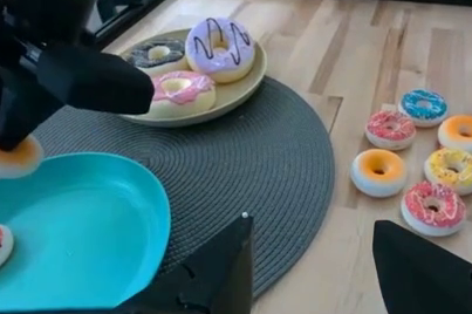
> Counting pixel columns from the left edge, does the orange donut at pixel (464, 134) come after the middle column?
yes
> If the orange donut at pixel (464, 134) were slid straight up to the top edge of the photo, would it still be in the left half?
no
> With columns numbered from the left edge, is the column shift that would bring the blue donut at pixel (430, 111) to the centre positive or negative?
negative
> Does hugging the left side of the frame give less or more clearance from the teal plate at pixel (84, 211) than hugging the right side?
less
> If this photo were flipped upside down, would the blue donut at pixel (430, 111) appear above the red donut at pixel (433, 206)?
no
